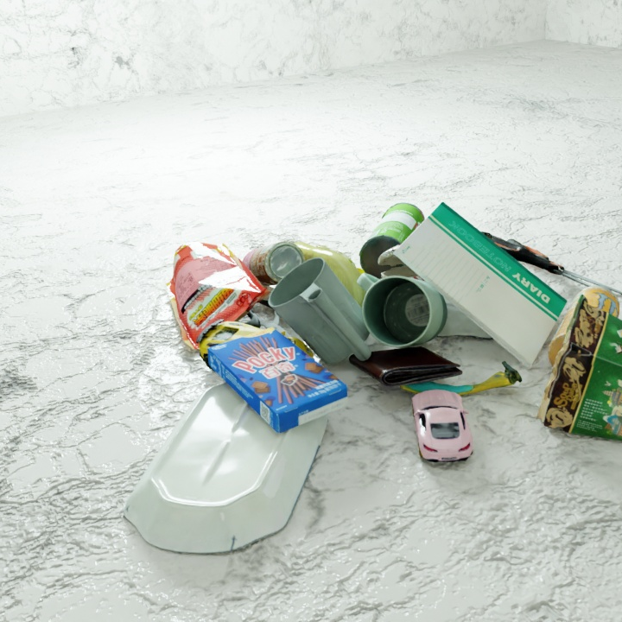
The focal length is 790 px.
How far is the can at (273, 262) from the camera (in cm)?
111.9
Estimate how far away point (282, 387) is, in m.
0.83
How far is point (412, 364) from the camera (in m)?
0.90
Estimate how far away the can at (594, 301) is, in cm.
94.5
